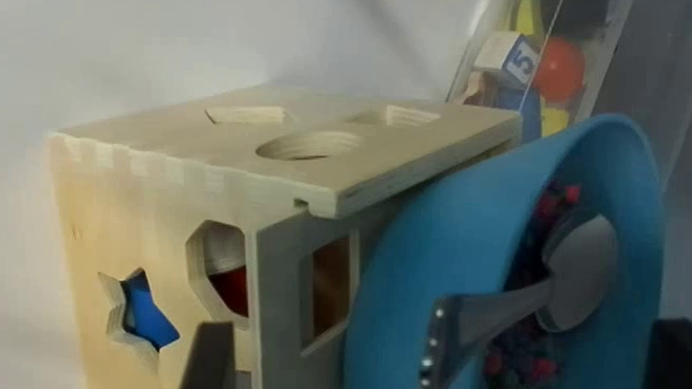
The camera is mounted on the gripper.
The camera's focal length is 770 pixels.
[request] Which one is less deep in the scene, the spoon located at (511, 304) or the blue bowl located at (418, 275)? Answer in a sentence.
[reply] Of the spoon located at (511, 304) and the blue bowl located at (418, 275), the one in front from the camera's view is the spoon.
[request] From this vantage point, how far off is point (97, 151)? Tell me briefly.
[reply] The camera is separated from point (97, 151) by 285 mm.
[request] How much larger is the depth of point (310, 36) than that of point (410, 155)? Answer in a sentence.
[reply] With point (410, 155) set to zero depth, point (310, 36) sits at 164 mm.
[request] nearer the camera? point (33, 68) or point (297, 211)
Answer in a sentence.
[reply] Between point (33, 68) and point (297, 211), the lens is nearest to point (297, 211).
